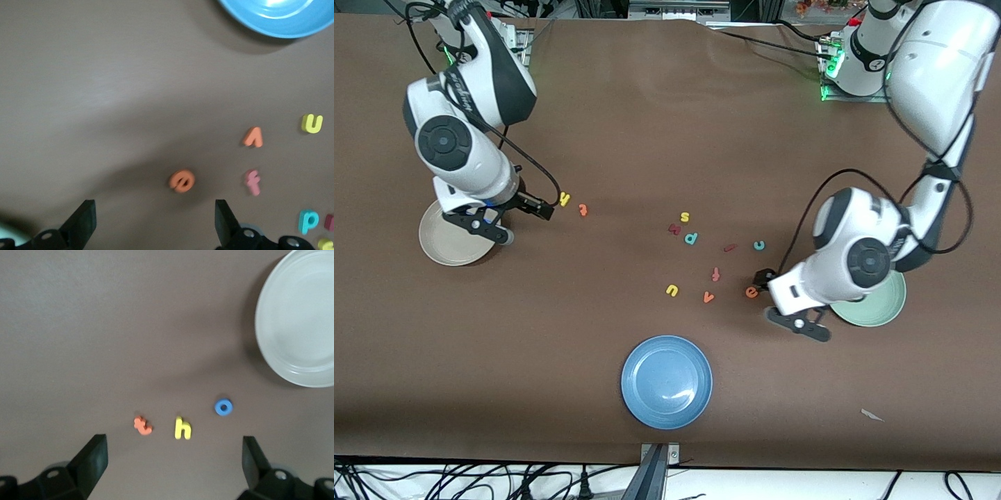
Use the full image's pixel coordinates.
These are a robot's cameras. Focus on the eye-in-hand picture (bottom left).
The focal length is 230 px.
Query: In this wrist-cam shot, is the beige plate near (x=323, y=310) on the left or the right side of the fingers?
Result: Right
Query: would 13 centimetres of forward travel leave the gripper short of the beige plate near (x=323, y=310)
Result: Yes
